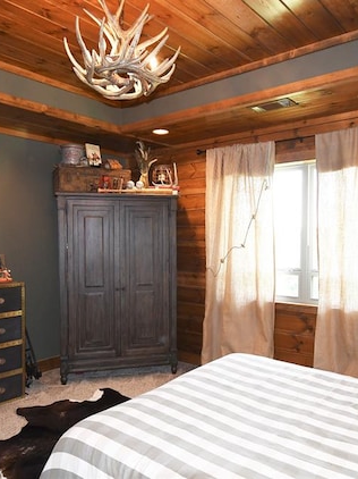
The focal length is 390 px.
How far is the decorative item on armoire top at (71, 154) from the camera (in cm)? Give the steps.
Endpoints: (60, 154), (85, 154)
Actual size ~ 23.8 cm
Apparent size = 85 - 60 = 25 px
Distance from the camera = focal length * actual size / apparent size = 390 * 23.8 / 25 = 371.3 cm
